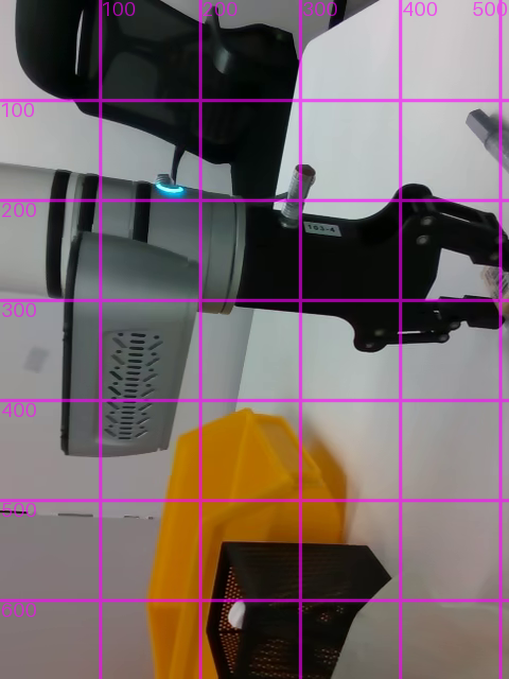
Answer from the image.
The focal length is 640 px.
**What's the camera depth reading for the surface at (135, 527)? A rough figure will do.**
It's about 85 cm away.

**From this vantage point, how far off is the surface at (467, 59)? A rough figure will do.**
Somewhere near 42 cm.

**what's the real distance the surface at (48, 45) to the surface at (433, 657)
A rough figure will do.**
Close to 205 cm.

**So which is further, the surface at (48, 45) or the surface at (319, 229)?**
The surface at (48, 45), it's more distant.

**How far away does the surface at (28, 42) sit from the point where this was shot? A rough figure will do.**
I'd estimate 195 cm.

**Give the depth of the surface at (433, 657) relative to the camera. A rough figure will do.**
The depth is 34 cm.

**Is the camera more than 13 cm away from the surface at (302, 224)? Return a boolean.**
true

